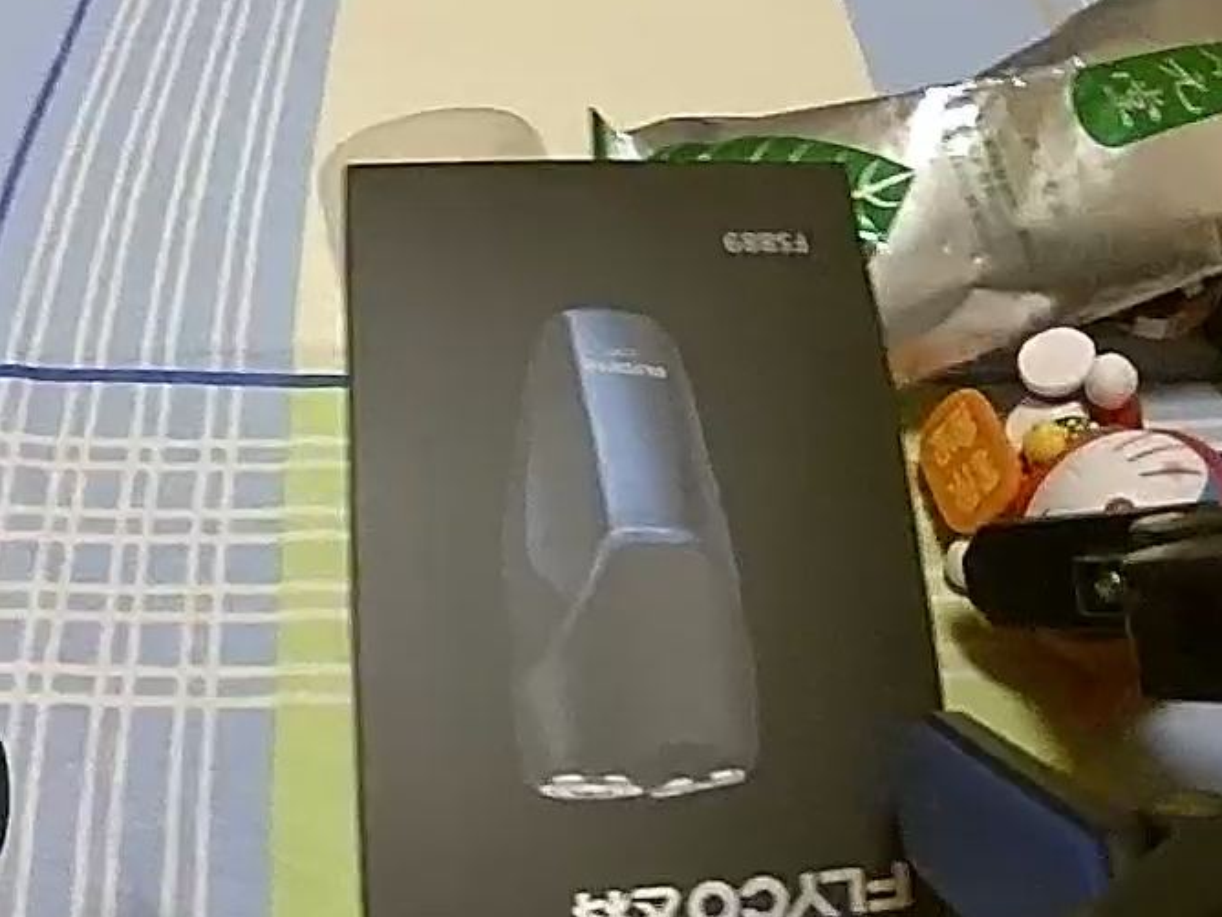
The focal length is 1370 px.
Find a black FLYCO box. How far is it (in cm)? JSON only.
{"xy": [641, 625], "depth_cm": 17.2}
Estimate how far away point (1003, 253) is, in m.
0.253
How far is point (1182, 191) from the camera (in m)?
0.250
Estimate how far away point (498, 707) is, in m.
0.167
